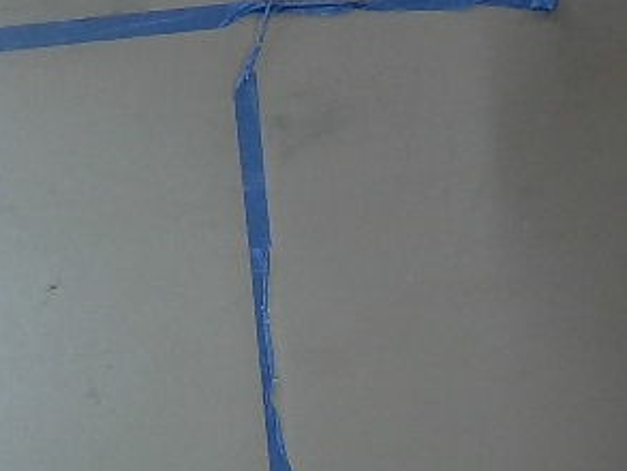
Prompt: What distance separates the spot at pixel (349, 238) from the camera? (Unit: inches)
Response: approx. 17.4 in

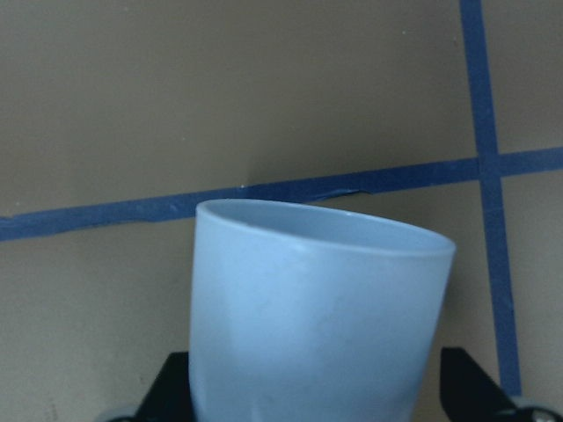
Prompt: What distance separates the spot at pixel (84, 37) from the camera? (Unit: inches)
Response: approx. 6.2 in

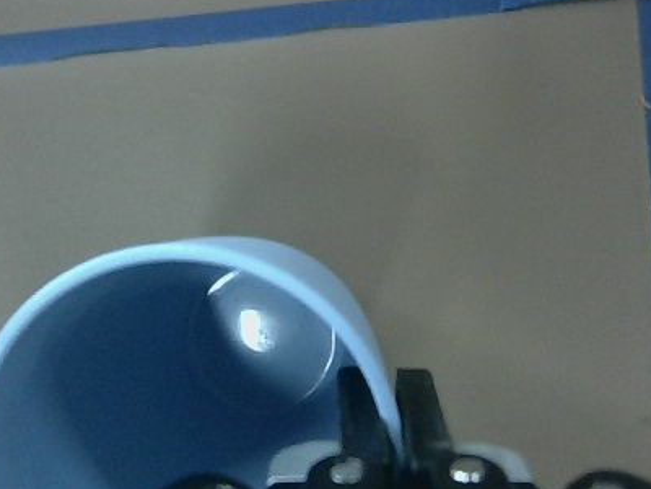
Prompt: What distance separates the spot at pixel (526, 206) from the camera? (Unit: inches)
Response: approx. 9.8 in

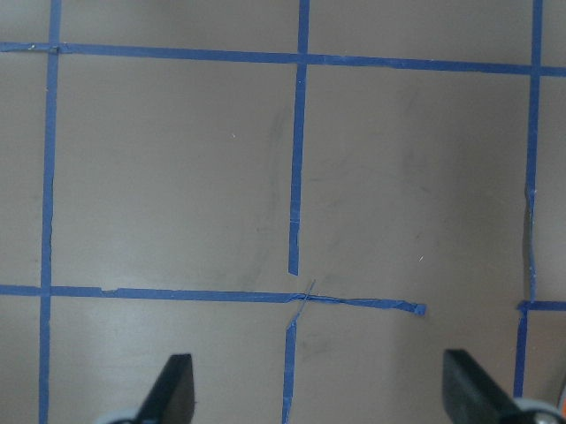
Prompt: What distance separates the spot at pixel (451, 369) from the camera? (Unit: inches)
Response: approx. 5.4 in

